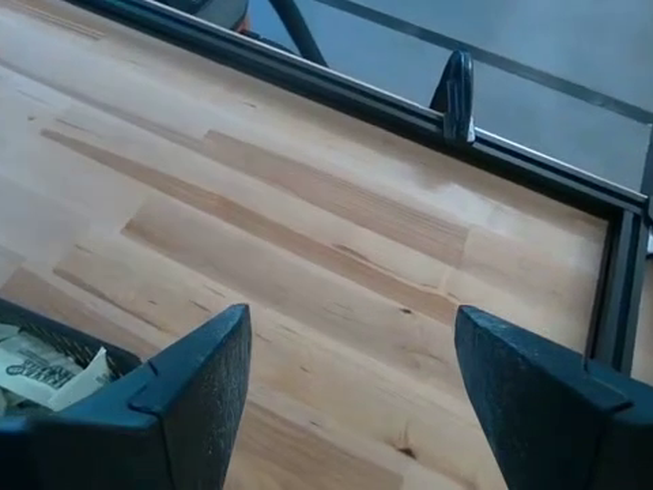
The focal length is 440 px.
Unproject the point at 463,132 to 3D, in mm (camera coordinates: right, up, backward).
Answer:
(108, 89, -351)

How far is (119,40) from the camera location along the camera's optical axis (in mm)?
408

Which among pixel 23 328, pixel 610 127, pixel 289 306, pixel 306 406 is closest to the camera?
pixel 23 328

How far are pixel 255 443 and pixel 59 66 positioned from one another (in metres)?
0.363

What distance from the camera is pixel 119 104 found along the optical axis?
0.373 m

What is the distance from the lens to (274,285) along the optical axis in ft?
1.014

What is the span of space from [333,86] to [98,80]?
207mm

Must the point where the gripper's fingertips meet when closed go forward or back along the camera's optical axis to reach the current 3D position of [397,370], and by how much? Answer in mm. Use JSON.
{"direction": "forward", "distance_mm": 179}

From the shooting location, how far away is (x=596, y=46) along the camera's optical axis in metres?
1.847

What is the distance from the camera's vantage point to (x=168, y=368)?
0.236 ft

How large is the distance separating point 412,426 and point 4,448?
0.269 metres

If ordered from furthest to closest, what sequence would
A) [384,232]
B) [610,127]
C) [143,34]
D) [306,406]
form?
[610,127] > [143,34] > [384,232] > [306,406]

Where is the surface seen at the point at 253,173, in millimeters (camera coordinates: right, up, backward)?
(-58, 57, -351)

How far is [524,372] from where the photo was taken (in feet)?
0.254

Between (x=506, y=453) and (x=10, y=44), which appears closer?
(x=506, y=453)

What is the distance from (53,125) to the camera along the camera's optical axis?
35.7 centimetres

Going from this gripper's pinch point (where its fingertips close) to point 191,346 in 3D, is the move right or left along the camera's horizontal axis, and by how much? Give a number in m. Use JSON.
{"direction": "left", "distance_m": 0.034}

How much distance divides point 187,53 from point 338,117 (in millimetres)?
156

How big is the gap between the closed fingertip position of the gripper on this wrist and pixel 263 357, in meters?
0.191

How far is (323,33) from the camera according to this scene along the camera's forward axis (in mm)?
1750

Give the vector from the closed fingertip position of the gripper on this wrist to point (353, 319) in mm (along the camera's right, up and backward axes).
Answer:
(9, -32, -193)

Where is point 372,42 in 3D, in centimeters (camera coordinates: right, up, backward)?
(18.0, 80.0, -174.8)

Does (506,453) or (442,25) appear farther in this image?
(442,25)

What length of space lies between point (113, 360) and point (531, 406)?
21.2 centimetres

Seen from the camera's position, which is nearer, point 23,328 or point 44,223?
point 23,328

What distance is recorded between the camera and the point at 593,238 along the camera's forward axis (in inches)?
13.69

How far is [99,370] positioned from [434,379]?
199mm
